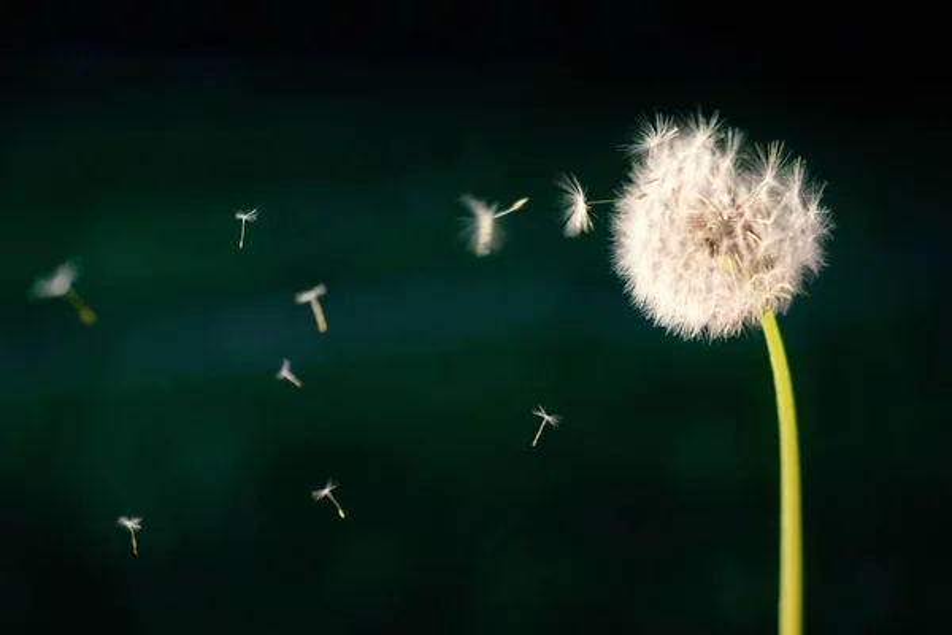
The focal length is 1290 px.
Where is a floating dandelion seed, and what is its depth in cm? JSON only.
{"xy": [64, 289], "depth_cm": 26.8}
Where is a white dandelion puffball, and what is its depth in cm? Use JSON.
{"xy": [714, 229], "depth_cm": 22.5}
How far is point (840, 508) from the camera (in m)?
0.30
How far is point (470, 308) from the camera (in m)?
0.29
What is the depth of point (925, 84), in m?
0.30
